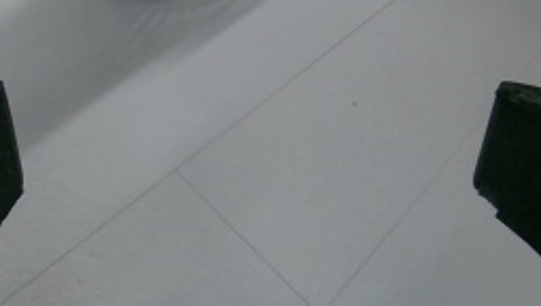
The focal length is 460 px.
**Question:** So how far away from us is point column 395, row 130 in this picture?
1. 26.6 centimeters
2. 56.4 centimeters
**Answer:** 1.

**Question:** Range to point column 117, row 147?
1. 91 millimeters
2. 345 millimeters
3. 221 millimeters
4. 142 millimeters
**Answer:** 3.

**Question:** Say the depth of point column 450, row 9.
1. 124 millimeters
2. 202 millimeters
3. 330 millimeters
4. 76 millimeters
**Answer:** 3.

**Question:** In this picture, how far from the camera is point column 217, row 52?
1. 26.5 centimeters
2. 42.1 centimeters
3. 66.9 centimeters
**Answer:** 1.

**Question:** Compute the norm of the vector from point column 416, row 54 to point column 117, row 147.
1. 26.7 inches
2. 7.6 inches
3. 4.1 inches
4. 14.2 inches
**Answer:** 2.

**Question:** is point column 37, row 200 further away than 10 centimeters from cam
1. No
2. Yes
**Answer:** 2.

